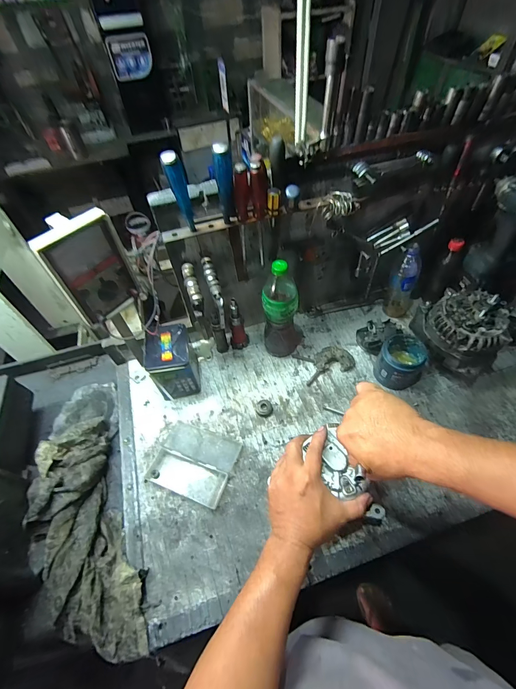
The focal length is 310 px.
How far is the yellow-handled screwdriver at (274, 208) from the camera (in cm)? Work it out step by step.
Edge pixels: (273, 187), (273, 228)
Real size across the line of sight ≈ 7.4 cm
Size in the image = 228 - 187 = 41 px
Distance = focal length · real size / size in the image = 310 · 7.4 / 41 = 56.0 cm
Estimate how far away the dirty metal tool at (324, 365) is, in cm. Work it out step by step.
Edge pixels: (306, 383), (355, 364)
Real size across the line of sight ≈ 13.3 cm
Size in the image = √((355 - 306)² + (383 - 364)²) = 53 px
Distance = focal length · real size / size in the image = 310 · 13.3 / 53 = 77.8 cm
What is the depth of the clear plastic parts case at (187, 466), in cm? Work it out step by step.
Edge pixels: (160, 447), (229, 478)
Real size across the line of sight ≈ 15.6 cm
Size in the image = √((229 - 160)² + (478 - 447)²) = 76 px
Distance = focal length · real size / size in the image = 310 · 15.6 / 76 = 63.6 cm
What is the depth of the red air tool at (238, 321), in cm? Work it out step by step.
Edge pixels: (234, 298), (236, 349)
Real size across the line of sight ≈ 12.9 cm
Size in the image = √((236 - 234)² + (349 - 298)²) = 51 px
Distance = focal length · real size / size in the image = 310 · 12.9 / 51 = 78.4 cm
